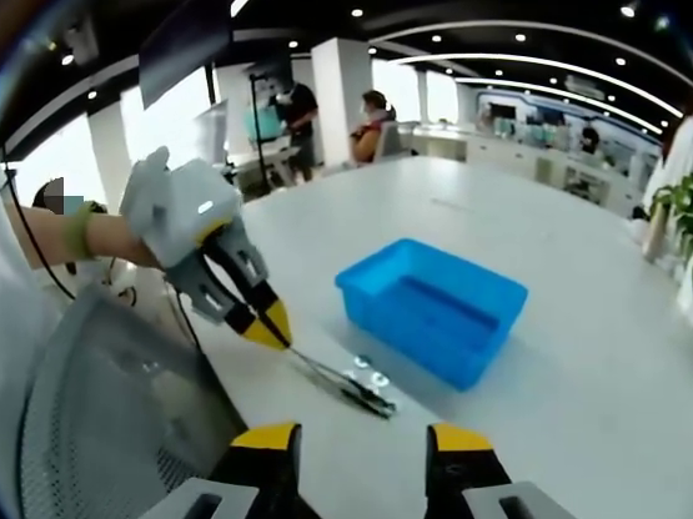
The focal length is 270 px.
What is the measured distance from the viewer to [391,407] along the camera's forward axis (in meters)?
0.193

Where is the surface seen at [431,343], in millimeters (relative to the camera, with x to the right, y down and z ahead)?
(70, 68, 201)

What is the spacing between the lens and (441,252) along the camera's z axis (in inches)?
11.68

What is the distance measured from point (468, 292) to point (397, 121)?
69.70 inches

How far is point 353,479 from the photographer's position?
5.61 inches

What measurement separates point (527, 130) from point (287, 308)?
535.1 centimetres

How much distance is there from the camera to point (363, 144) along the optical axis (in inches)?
67.54

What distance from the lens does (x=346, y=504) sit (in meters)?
0.125

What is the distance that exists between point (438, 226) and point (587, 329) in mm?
331

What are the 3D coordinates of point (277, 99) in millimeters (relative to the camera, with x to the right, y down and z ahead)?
(-594, -1391, 1922)

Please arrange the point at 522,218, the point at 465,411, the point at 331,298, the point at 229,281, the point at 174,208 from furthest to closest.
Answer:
the point at 522,218
the point at 229,281
the point at 331,298
the point at 465,411
the point at 174,208

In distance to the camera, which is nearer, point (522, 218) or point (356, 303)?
point (356, 303)

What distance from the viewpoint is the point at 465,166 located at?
1.029 meters

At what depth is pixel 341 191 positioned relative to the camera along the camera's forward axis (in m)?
0.751

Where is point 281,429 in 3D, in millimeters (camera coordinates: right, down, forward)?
(-27, 66, 86)

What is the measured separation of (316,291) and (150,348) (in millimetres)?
220

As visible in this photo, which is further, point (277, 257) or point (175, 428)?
point (277, 257)

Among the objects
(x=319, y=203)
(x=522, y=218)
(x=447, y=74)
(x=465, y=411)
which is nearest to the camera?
(x=465, y=411)

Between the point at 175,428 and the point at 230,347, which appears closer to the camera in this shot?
the point at 175,428

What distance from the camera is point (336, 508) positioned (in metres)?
0.123

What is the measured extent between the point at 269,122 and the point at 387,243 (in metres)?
1.830

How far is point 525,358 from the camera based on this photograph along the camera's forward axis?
212 mm

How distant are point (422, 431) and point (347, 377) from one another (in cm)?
8.5
